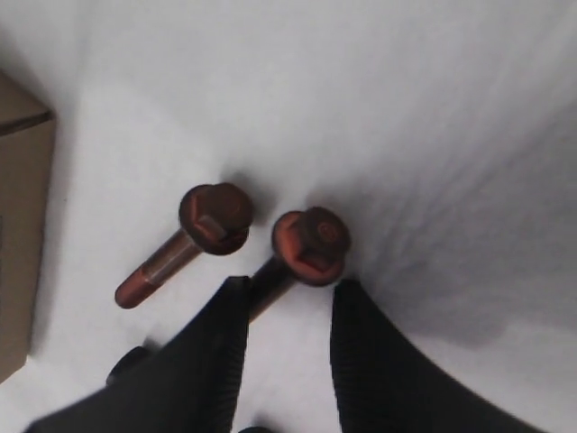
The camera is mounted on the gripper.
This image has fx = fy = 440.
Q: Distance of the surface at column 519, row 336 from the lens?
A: That's 10.5 cm.
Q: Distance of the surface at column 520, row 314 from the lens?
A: That's 10.3 cm.
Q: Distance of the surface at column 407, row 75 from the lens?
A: That's 9.8 cm.
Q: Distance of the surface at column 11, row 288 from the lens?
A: That's 17.9 cm.
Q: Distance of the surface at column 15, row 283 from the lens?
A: That's 18.0 cm.
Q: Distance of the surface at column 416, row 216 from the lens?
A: That's 10.7 cm.
